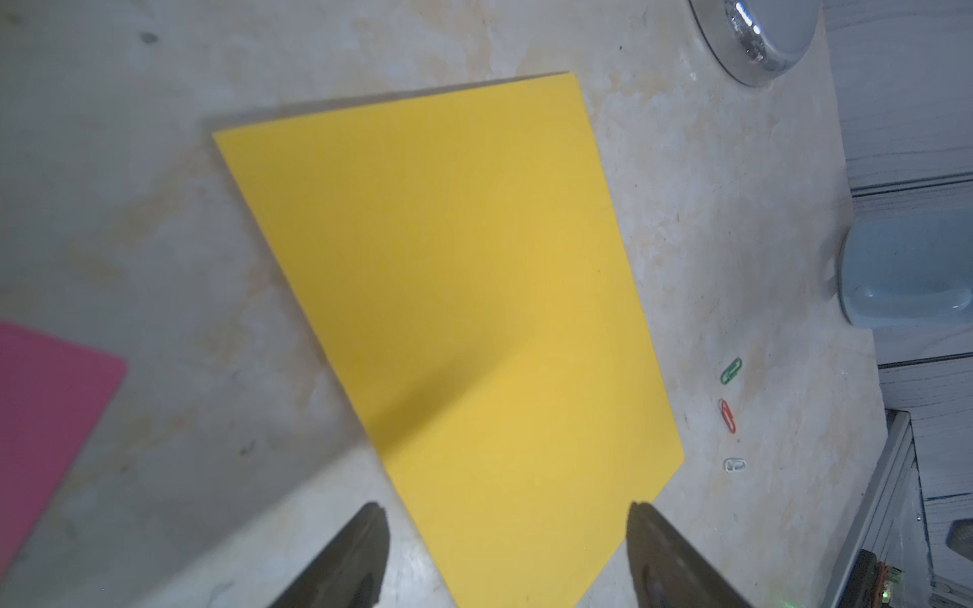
Quick check: is the red paperclip left or right of the hand in the frame? -> right
which way from the green clip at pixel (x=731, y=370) is the gripper in the image, left or right? -> left
